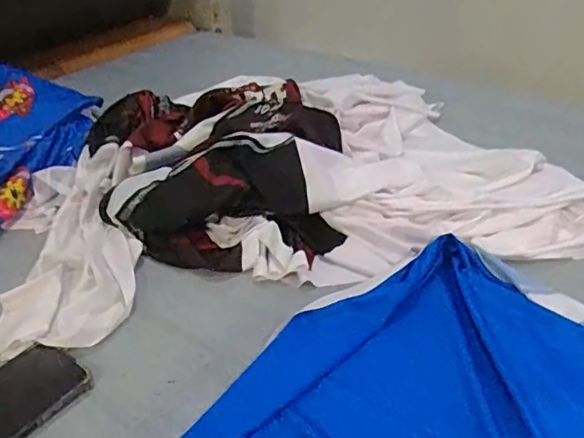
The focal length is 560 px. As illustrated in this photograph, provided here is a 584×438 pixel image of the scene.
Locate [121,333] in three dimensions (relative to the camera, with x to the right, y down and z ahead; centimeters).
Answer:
(-17.5, 11.7, 56.0)

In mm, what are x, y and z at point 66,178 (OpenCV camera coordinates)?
(-318, -56, 773)

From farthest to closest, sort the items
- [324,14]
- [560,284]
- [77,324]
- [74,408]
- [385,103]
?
[324,14]
[385,103]
[560,284]
[77,324]
[74,408]

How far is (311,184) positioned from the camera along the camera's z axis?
709 mm

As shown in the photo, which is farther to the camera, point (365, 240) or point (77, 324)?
point (365, 240)

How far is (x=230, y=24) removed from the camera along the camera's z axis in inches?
61.49

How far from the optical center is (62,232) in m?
0.715

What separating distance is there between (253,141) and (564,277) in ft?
1.292

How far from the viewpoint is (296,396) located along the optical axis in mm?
495

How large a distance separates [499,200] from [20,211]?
627 mm

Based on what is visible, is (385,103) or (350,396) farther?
(385,103)

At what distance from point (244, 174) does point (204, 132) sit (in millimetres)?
115

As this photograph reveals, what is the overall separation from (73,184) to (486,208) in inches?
21.29

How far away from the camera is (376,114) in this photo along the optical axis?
3.051 ft

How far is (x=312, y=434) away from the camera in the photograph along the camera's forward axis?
0.466 metres

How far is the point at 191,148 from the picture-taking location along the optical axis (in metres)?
0.763

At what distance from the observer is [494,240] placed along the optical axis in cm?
67.9

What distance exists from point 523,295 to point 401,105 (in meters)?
0.440

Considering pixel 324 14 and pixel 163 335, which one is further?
pixel 324 14

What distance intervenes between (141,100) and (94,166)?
128mm

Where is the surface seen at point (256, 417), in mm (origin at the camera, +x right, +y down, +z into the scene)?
(-31, 170, 473)

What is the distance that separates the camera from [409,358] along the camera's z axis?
54.0 cm

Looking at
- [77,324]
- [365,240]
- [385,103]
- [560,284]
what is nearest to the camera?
[77,324]
